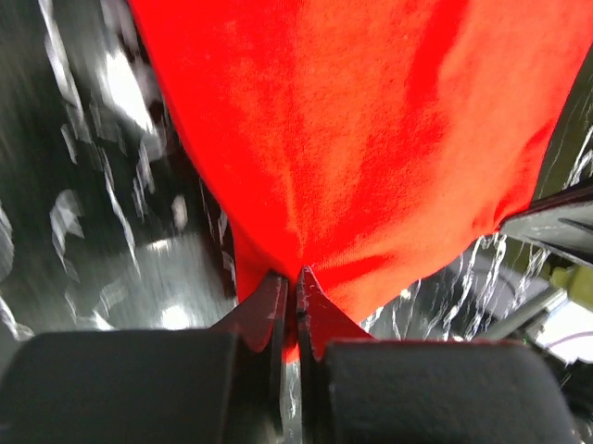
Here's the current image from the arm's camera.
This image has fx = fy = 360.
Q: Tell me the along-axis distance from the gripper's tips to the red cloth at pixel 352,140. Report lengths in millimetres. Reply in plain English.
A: Approximately 52 mm.
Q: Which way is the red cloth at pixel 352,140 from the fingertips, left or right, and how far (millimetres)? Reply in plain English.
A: About 26 mm to the right, I think.
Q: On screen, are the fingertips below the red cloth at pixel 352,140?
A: Yes.
